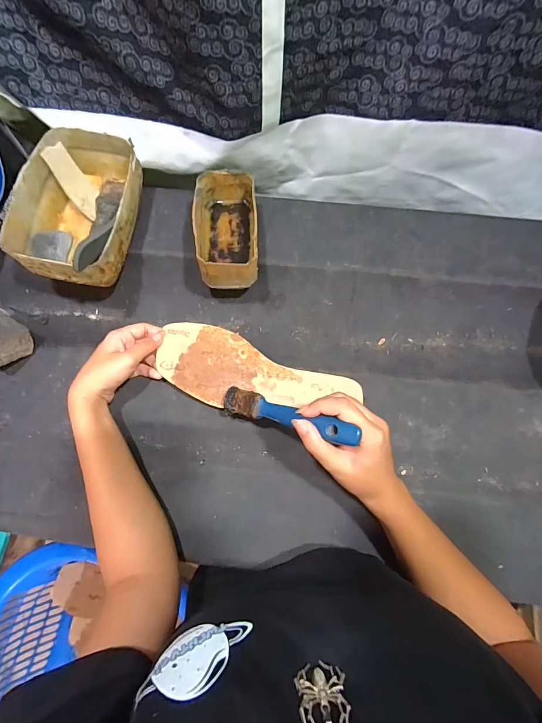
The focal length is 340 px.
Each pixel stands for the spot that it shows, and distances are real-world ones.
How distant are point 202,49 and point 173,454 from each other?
502 mm

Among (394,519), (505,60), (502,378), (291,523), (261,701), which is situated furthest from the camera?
(505,60)

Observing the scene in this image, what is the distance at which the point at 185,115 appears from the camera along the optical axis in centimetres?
53.5

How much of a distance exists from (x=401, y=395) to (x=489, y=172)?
49.2 cm

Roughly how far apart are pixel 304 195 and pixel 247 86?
266 millimetres

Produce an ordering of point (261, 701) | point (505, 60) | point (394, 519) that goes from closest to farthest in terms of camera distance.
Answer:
point (261, 701)
point (394, 519)
point (505, 60)

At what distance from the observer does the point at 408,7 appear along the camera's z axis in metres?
0.447

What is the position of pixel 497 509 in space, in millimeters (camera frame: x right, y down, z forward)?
(251, 166, 392)

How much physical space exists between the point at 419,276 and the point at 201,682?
46.4 cm

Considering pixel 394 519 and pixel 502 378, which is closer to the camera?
pixel 394 519

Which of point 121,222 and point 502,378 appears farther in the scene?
point 502,378

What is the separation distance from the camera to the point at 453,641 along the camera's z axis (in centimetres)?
22.0

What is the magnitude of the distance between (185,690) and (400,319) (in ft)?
1.424

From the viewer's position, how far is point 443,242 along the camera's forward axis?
473mm

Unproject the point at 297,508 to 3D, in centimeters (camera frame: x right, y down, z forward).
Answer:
(2.8, 16.6, 38.1)

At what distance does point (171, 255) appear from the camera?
457 millimetres

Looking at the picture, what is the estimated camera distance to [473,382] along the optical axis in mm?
431

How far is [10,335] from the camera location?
0.383 metres

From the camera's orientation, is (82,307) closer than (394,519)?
No

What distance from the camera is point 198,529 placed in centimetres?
37.2

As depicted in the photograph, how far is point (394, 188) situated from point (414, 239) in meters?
0.299

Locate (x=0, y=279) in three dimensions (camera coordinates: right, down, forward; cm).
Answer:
(-38.6, -11.5, 47.3)

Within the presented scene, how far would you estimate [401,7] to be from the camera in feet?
1.469
